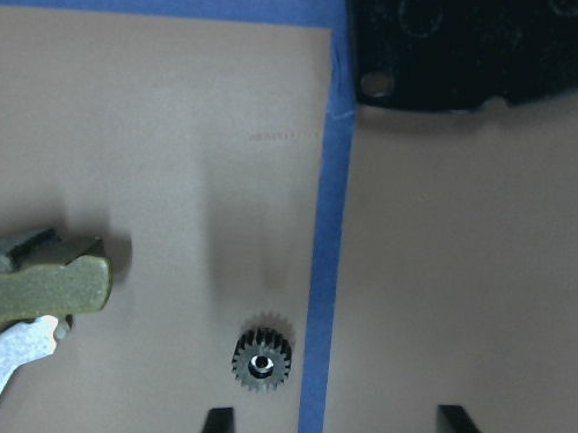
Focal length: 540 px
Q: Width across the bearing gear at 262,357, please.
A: 2.2 cm.
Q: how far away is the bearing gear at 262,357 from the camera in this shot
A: 20.3 cm.
